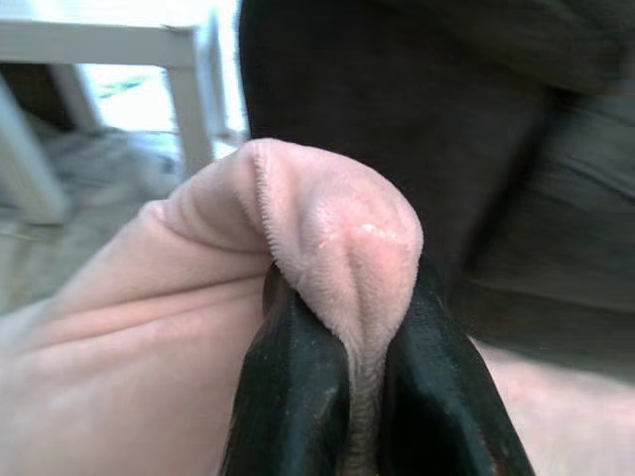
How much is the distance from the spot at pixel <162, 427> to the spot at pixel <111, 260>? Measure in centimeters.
Estimated: 4.8 centimeters.
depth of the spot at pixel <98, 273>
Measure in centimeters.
That's 11.5 centimeters.
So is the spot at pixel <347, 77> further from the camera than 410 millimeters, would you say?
No.
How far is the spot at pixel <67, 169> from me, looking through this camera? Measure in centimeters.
Roughly 80.9 centimeters.
